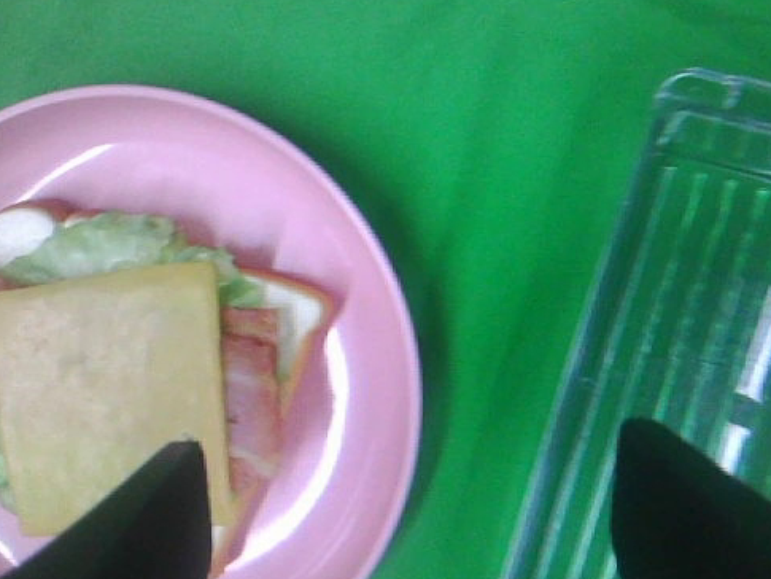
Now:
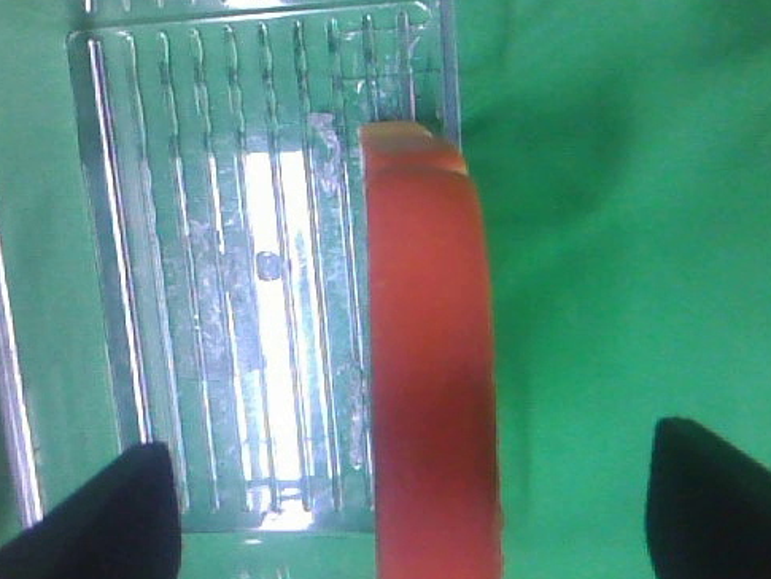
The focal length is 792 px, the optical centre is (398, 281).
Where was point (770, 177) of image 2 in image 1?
out of view
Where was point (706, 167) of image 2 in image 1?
out of view
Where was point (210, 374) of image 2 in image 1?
hidden
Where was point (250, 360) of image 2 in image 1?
hidden
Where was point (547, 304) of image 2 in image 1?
out of view
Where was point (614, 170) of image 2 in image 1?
out of view
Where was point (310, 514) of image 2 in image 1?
out of view
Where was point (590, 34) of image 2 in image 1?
out of view
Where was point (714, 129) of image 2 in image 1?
out of view
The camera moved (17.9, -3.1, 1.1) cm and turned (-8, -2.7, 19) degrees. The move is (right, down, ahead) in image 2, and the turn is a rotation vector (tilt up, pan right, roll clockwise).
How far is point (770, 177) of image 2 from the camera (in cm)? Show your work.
Same point in image 1: out of view, so can't triangulate
Depth by eye ≈ 23.9 cm
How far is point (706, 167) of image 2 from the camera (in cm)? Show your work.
Same point in image 1: out of view, so can't triangulate
Depth by eye ≈ 24.0 cm
